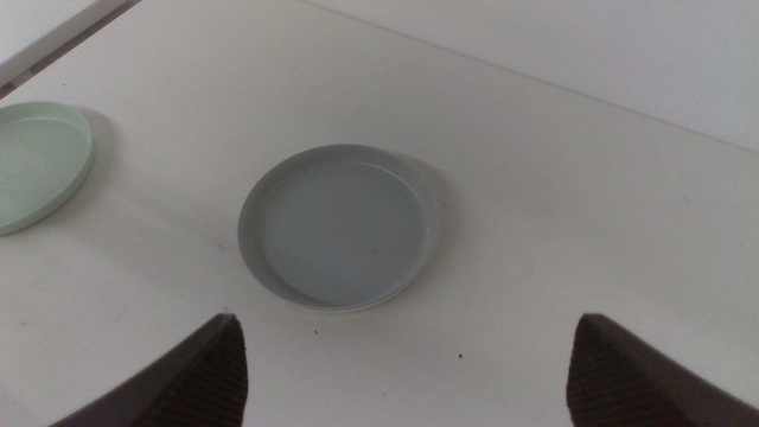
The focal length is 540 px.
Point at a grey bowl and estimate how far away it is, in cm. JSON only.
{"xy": [338, 227], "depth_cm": 51.0}
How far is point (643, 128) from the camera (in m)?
0.562
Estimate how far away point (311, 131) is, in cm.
59.3
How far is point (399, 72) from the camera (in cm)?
63.7
